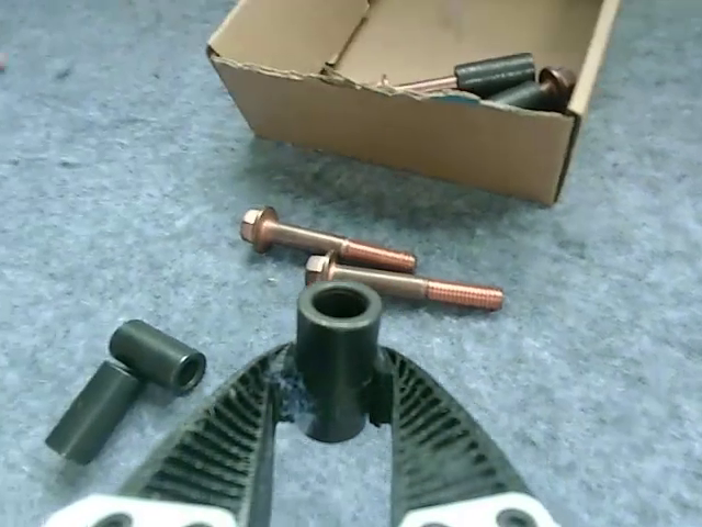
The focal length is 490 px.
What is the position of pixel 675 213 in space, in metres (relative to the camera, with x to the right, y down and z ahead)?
(0.120, -0.019, 0.192)

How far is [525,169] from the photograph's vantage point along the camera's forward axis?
0.19 metres

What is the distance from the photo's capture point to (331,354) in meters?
0.10

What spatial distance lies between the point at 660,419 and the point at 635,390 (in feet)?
0.04

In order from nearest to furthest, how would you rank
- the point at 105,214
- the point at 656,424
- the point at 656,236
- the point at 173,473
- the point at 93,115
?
the point at 173,473, the point at 656,424, the point at 656,236, the point at 105,214, the point at 93,115

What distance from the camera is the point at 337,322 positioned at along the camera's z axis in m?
0.10

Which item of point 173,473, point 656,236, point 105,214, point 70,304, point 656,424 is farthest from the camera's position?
point 105,214

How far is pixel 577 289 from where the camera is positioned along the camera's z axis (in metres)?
0.18

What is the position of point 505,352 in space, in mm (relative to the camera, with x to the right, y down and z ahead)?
(50, 32, 177)

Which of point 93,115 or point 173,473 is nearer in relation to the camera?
point 173,473

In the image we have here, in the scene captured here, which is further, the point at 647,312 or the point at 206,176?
the point at 206,176

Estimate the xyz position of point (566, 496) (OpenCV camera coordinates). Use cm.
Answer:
(6.2, 7.1, 15.1)

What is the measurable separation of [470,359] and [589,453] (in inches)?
1.84

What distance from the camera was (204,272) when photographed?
21.7 cm

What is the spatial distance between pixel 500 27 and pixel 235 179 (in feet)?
0.52

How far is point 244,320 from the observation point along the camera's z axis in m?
0.20

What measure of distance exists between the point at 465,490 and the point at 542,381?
0.10 metres

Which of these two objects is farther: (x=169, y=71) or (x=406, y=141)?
(x=169, y=71)

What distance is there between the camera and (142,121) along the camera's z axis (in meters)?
0.28

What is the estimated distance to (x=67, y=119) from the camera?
11.37 inches

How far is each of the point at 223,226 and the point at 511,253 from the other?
0.420 ft

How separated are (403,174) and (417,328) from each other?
0.248ft

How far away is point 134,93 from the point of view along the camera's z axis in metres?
0.29
